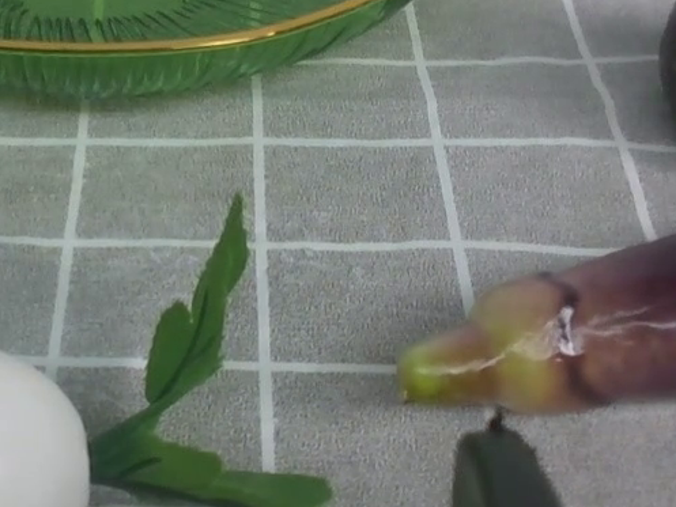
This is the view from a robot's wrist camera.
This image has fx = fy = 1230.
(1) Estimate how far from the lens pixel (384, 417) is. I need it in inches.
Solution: 10.8 in
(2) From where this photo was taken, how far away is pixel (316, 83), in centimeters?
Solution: 36.0 cm
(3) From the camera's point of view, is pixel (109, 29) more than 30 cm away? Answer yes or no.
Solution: yes
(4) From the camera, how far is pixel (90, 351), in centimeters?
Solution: 28.0 cm
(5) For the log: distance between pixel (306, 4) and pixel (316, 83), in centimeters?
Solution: 4.2 cm
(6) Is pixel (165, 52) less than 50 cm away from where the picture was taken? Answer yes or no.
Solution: yes
